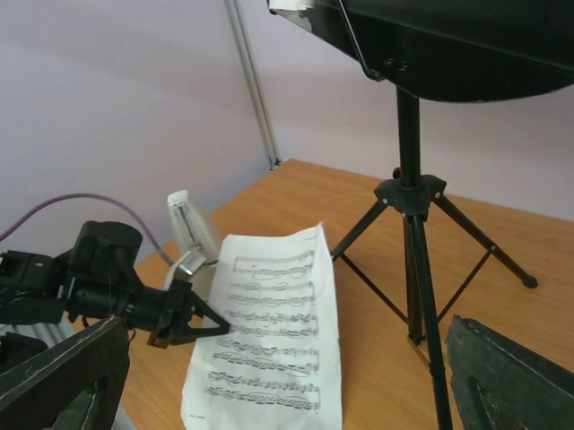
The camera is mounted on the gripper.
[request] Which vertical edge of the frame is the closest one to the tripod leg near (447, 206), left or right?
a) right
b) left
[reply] a)
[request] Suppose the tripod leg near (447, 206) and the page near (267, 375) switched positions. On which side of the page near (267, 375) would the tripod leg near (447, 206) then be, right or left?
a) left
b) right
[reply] a)
